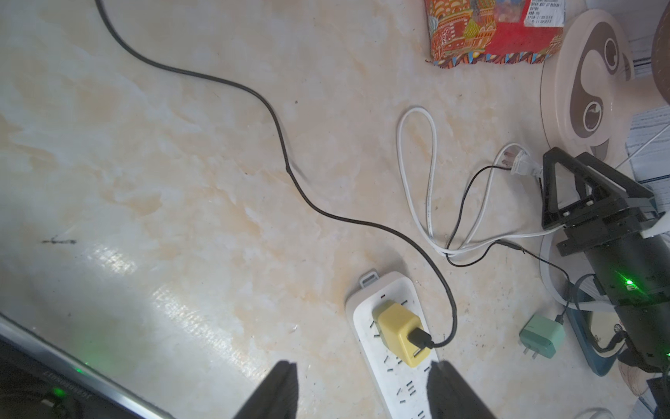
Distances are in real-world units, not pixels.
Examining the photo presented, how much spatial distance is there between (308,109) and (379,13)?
123 millimetres

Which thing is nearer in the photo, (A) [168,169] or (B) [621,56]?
(A) [168,169]

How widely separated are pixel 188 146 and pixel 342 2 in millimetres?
190

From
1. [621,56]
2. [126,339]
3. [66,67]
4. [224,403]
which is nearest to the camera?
[66,67]

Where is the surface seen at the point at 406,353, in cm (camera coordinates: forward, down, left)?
(22.7, 12.0, -6.4)

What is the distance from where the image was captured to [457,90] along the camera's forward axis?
31.1 cm

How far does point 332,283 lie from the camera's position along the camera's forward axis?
0.270 m

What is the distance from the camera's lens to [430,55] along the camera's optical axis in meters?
0.294

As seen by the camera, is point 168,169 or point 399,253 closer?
point 168,169

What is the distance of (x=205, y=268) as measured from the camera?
228mm

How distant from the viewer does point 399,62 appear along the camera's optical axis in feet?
0.920

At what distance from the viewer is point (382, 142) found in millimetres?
280

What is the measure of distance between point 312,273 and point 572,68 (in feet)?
1.420

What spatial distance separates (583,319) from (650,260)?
281mm

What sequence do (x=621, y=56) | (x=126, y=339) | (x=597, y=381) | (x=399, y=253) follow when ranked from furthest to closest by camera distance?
(x=597, y=381) → (x=621, y=56) → (x=399, y=253) → (x=126, y=339)

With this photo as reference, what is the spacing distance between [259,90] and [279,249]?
13.4 cm

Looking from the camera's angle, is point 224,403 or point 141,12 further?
point 224,403

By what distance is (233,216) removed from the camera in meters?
0.233

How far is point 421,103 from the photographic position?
0.967ft

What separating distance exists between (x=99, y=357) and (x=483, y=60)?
17.84 inches

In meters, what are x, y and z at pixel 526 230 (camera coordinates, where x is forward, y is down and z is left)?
(0.372, 0.030, -0.288)

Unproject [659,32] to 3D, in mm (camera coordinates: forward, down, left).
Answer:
(259, -178, -347)

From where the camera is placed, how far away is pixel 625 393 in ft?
1.757
